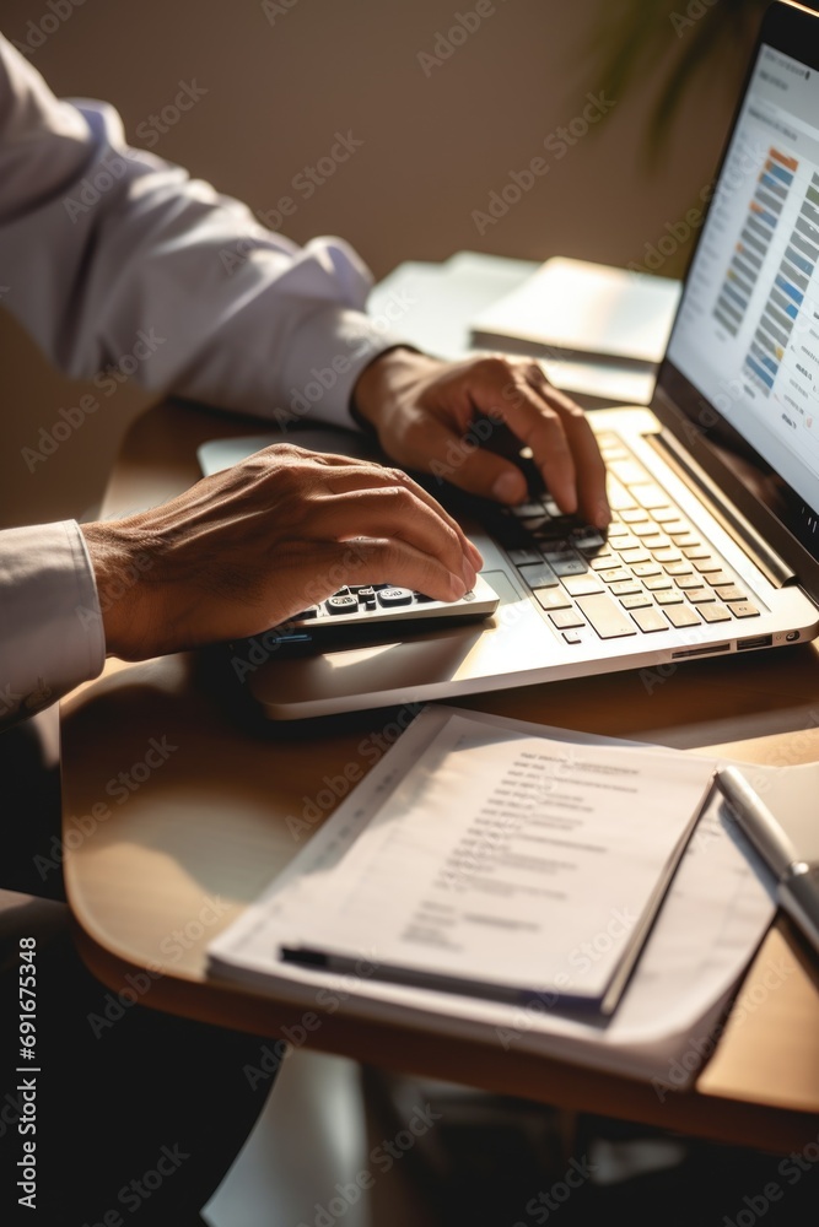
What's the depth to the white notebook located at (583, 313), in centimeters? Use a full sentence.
From where the picture was taken, the white notebook located at (583, 313) is about 125.5cm away.

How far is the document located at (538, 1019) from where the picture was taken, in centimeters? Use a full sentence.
The photo places the document located at (538, 1019) at a depth of 57.6cm.

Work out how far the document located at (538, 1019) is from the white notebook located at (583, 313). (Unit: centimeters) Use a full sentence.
From the document located at (538, 1019) to the white notebook located at (583, 313) it is 79.2cm.

